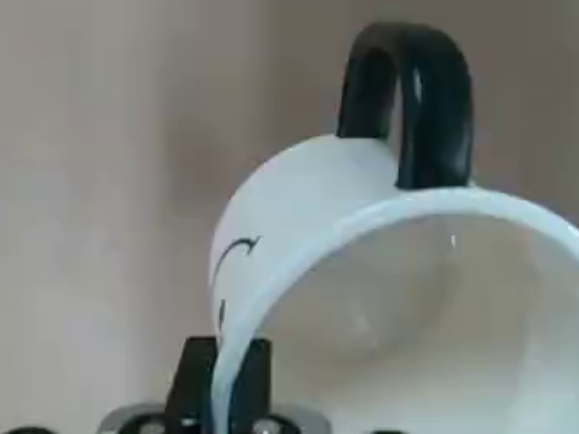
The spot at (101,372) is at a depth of 311 mm.
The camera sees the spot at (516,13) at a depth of 299 mm.
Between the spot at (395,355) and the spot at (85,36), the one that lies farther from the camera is the spot at (85,36).
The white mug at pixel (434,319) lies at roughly 216 mm from the camera.
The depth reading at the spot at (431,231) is 210 mm.
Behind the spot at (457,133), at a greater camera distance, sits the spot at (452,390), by 66 mm.
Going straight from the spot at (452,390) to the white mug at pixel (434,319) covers 22 mm.
